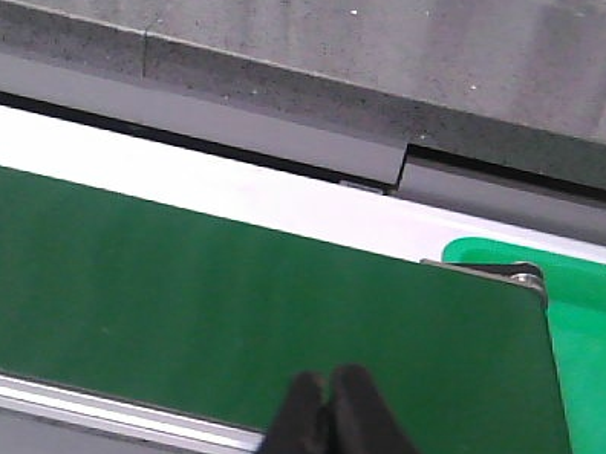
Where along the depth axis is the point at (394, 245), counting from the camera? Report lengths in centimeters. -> 58.1 centimeters or so.
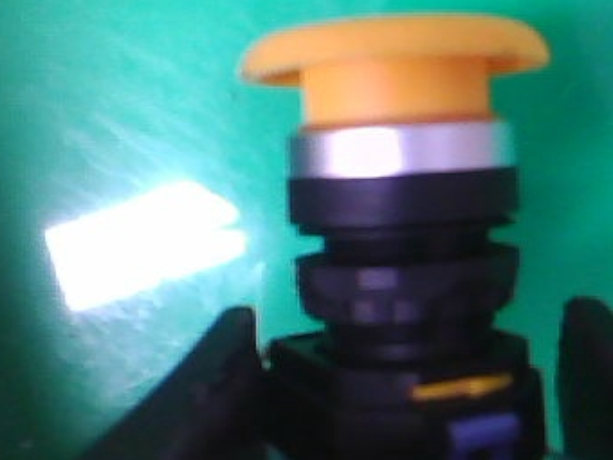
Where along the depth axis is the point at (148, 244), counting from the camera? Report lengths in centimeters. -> 16.0 centimeters or so.
